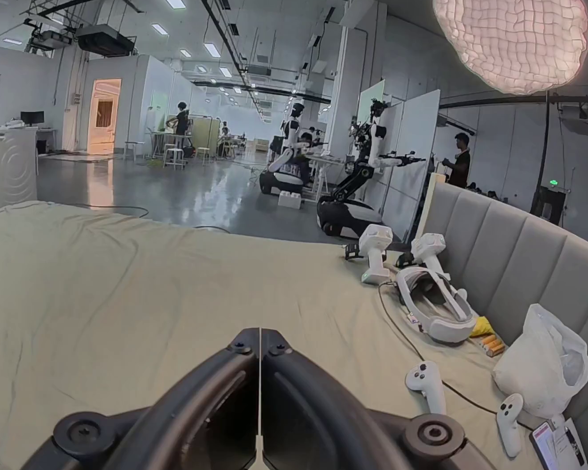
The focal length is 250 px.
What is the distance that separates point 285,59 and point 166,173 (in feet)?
16.956

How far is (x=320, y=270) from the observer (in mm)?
825

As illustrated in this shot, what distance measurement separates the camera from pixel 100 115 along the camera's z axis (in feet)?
17.135

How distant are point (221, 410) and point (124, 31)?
823.1 centimetres

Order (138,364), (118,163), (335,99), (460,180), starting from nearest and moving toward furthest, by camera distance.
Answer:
(138,364) → (460,180) → (118,163) → (335,99)

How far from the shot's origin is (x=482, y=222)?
71.0 centimetres

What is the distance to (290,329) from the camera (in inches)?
20.67

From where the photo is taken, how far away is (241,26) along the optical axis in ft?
18.210

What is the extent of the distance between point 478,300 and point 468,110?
882.7cm

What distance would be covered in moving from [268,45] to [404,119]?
5.654 m

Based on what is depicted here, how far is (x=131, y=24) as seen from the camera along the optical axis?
4109mm

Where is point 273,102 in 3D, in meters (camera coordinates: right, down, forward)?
(-0.505, -3.681, 6.373)

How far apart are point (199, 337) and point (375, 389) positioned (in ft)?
1.137

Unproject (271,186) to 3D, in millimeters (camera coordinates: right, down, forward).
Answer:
(-352, -769, 3892)

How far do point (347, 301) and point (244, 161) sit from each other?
6254 millimetres

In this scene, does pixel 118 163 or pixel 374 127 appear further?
pixel 118 163

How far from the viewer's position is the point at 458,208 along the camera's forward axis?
83.4 cm

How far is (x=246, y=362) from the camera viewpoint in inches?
3.24

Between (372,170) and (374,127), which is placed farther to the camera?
(372,170)

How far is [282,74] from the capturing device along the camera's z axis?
21.395ft

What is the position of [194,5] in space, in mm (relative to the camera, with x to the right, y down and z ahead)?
(-2247, -5605, 4052)

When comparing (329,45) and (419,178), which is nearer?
(419,178)

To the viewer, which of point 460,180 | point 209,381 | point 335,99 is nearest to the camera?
point 209,381
